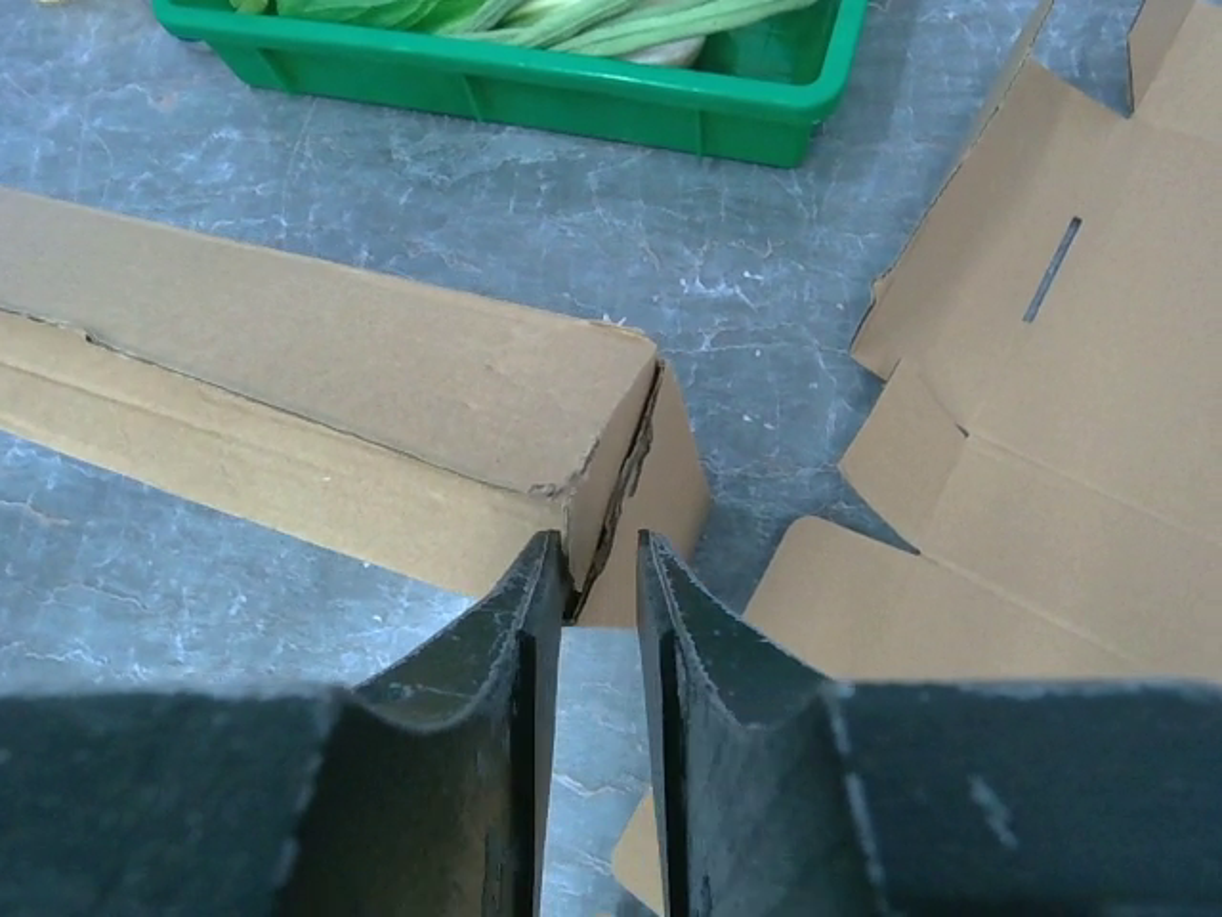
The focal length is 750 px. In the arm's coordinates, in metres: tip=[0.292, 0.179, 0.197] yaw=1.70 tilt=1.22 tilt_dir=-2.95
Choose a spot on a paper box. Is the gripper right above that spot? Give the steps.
Paper box: at (392, 421)
Where the gripper would land: (598, 553)
Offset right in the image ≈ -0.041 m
Offset up in the image ≈ 0.027 m
Image right, in the arm's axes = (cos(yaw), sin(yaw)) = (cos(1.70), sin(1.70)) = (-0.129, 0.992)
Image up, in the arm's axes = (-sin(yaw), cos(yaw)) = (-0.992, -0.129)
Move = offset right × image right + offset up × image up = -0.041 × (-0.129, 0.992) + 0.027 × (-0.992, -0.129) = (-0.021, -0.044) m
Goal = tip + move = (0.292, 0.179) + (-0.021, -0.044) = (0.271, 0.135) m
Length of the move = √((-0.021)² + (-0.044)²) = 0.049 m
Lined up (within 0.02 m)? 0.049 ≥ 0.02, so no
